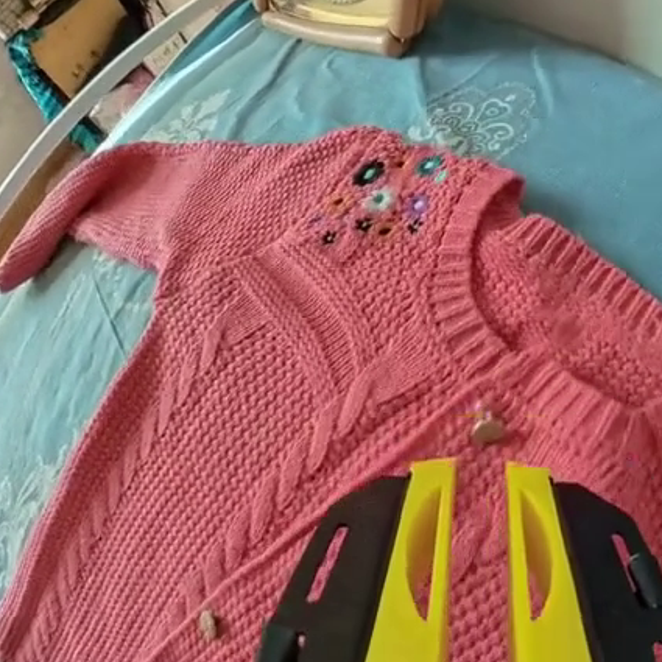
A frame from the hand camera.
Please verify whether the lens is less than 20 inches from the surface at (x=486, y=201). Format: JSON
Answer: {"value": true}
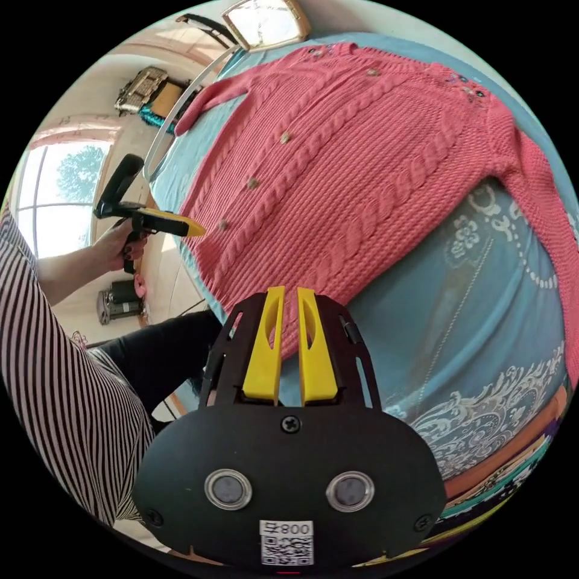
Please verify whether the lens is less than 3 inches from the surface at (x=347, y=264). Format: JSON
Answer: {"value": false}
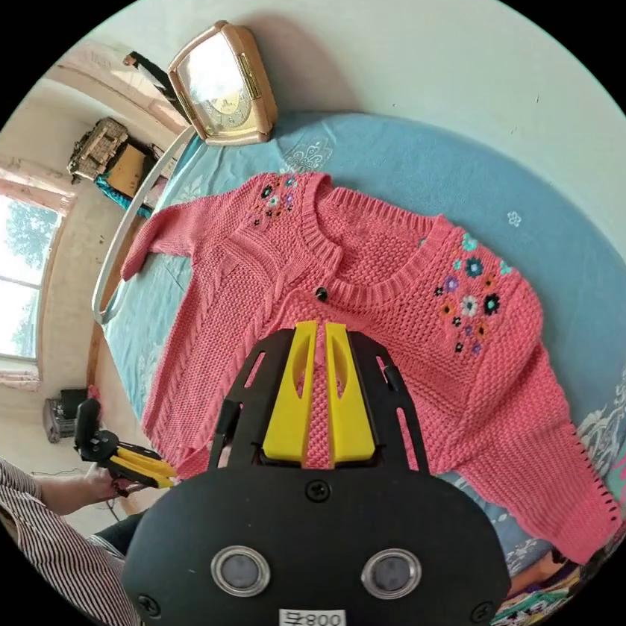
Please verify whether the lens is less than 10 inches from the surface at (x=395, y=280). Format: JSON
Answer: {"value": true}
